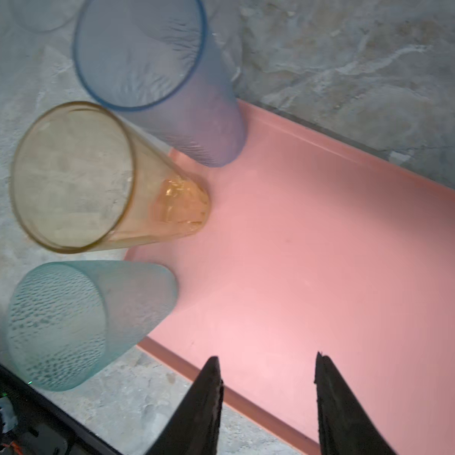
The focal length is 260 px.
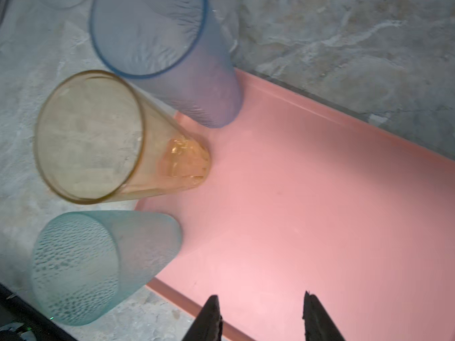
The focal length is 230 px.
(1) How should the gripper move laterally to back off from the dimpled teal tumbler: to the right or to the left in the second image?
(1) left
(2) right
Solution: (2)
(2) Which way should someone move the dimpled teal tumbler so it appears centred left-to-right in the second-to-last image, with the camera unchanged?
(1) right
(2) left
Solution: (1)
